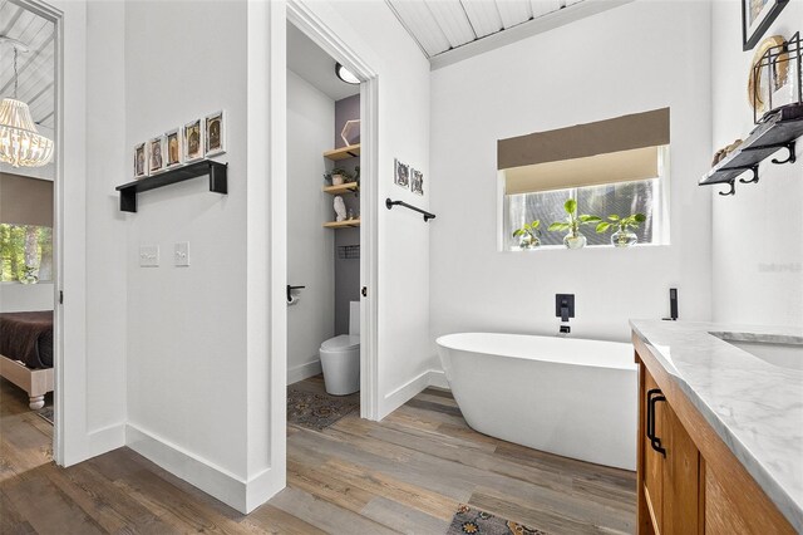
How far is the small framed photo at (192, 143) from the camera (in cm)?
161.1
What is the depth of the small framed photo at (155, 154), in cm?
178.1
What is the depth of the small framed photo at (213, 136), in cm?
152.6
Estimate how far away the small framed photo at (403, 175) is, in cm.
257.2
